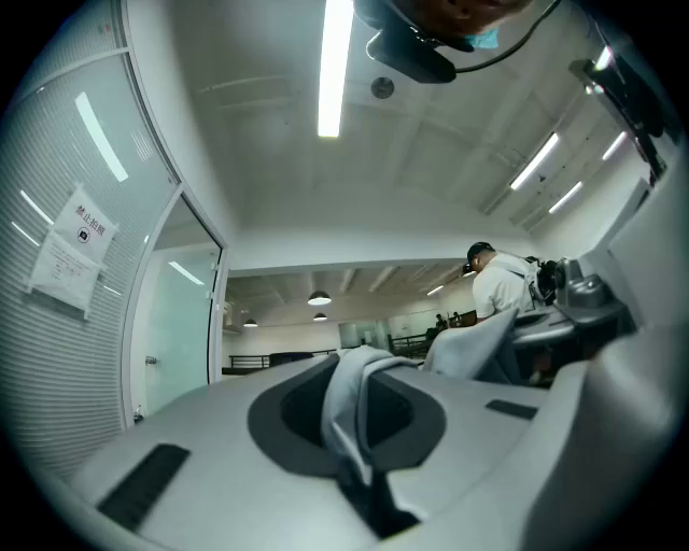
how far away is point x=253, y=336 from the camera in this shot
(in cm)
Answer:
574.5 centimeters.
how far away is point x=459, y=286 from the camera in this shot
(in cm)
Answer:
613.9 centimeters.
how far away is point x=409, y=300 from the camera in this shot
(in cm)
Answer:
715.7 centimeters.
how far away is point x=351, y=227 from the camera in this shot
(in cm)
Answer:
218.0 centimeters.
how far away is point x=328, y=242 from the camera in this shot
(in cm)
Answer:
202.9 centimeters.
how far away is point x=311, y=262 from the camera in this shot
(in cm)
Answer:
187.7 centimeters.
